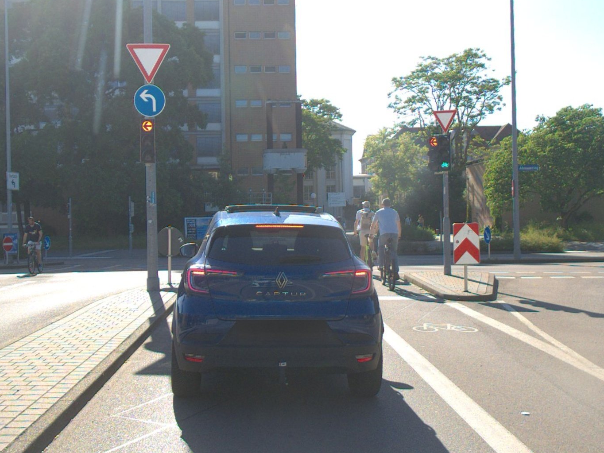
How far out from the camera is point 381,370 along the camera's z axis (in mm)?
5857

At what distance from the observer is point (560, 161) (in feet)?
138

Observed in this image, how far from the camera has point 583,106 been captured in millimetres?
48095

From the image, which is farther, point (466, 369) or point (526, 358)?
point (526, 358)

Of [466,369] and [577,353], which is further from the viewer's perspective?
[577,353]

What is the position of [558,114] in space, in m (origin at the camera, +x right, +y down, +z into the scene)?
(16.45, -6.87, 46.30)

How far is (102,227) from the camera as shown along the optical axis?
56.0m

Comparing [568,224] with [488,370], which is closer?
[488,370]

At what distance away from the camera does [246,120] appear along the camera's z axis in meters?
79.2

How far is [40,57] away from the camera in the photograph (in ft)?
166

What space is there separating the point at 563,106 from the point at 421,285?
3558 centimetres

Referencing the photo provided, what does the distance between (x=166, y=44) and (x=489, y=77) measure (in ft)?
200

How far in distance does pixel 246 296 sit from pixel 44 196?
47.5 meters

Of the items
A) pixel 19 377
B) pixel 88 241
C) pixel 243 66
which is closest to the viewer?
pixel 19 377

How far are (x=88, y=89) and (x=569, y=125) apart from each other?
106 feet

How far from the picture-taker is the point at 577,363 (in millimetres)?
7729

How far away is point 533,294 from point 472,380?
7514 mm

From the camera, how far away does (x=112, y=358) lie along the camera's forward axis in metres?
7.10

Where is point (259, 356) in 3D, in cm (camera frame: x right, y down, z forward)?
(-33, 96, 557)

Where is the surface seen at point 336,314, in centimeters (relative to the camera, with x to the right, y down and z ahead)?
(27, 65, 563)

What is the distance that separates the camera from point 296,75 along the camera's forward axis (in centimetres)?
7973

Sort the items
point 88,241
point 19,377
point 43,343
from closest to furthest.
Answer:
point 19,377 < point 43,343 < point 88,241

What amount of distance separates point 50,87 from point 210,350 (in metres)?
47.1
